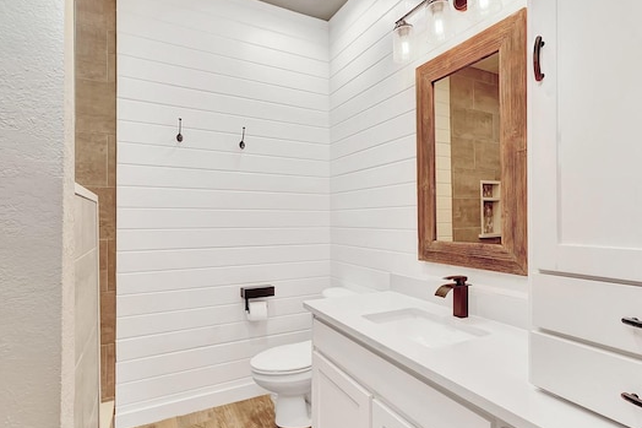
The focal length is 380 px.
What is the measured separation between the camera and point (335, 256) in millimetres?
2887

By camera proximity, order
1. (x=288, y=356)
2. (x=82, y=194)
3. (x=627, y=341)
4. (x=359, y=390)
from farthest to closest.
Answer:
(x=288, y=356) > (x=359, y=390) > (x=82, y=194) > (x=627, y=341)

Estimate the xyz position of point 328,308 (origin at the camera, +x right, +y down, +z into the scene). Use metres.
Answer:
(0.04, 0.43, 1.74)

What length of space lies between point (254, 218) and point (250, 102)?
0.82 metres

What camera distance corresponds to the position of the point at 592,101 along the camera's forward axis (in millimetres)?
782

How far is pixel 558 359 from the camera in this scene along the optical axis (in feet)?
2.75

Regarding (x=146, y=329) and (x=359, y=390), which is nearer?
(x=359, y=390)

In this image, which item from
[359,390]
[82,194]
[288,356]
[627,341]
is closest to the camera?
[627,341]

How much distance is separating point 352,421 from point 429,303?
0.67 meters

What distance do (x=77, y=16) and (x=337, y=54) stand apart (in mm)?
1627

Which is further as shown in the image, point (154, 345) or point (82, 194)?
point (154, 345)

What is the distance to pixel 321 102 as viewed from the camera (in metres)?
2.95

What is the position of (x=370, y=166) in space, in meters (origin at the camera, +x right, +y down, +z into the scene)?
(0.32, -0.31, 2.42)

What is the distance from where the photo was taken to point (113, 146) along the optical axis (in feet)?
7.75

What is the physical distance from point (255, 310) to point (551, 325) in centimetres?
201

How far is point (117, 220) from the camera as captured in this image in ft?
7.72

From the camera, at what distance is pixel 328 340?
1.69 meters

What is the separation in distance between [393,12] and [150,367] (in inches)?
101

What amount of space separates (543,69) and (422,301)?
4.27 ft

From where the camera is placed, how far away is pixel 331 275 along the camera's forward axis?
2.93 meters

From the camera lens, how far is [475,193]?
1.67 metres

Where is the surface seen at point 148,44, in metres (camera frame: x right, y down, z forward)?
(-1.06, -1.05, 2.44)
